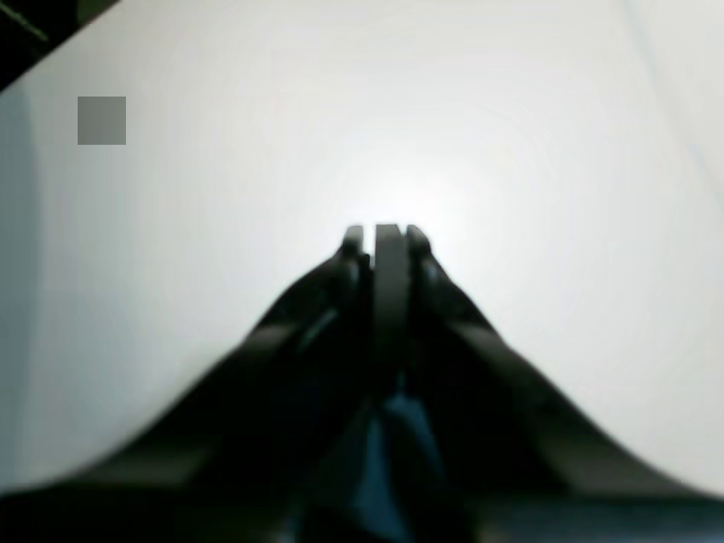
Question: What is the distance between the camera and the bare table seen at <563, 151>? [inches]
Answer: About 10.8 in

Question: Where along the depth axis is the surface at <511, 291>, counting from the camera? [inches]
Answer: About 9.4 in

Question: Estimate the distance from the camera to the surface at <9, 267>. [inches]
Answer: About 7.6 in

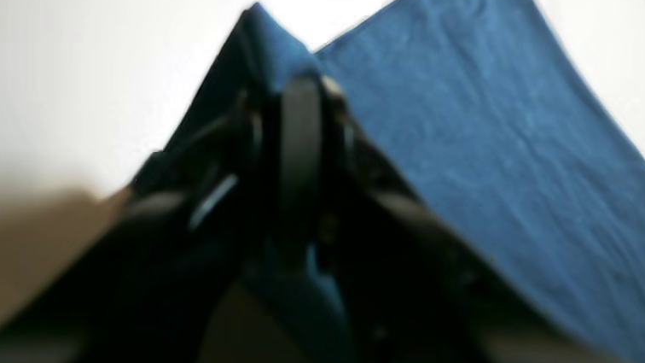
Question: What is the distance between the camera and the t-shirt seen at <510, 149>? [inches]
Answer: About 13.3 in

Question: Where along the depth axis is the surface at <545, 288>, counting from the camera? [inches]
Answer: About 12.7 in

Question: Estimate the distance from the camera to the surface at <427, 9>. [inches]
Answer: About 12.9 in

